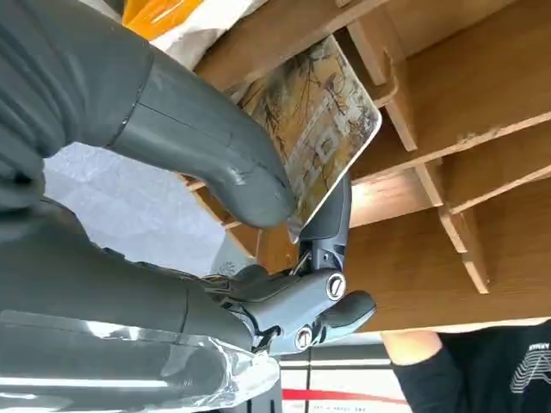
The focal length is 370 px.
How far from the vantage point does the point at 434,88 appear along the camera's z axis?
13.2 cm

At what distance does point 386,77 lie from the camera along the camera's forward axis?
11.5cm

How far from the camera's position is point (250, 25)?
13.9 cm

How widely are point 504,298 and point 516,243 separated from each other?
27 millimetres

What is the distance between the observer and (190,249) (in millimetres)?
2287

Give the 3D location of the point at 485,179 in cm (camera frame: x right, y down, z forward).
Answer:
(7.7, -1.0, 13.1)

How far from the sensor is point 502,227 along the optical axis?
0.550 feet

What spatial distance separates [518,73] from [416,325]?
0.382ft

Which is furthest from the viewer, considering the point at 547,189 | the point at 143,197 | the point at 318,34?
the point at 143,197

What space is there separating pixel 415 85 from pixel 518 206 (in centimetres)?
8.3

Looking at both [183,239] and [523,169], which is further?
[183,239]

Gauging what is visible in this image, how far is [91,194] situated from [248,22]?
1922 millimetres

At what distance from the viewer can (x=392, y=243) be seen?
0.20m

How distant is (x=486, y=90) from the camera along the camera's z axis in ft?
0.38

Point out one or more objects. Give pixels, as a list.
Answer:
- card [323, 121]

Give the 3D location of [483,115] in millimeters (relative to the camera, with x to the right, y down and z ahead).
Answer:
(67, -29, 114)

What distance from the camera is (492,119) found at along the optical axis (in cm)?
11.2

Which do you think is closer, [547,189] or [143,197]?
[547,189]
